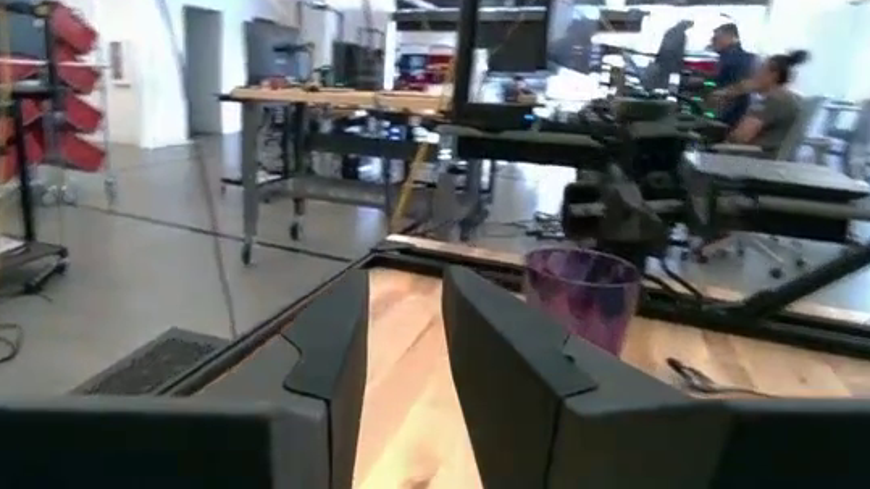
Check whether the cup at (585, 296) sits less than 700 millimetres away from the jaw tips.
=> yes
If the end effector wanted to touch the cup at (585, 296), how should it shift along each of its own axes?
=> right: 158 millimetres, down: 146 millimetres, forward: 254 millimetres
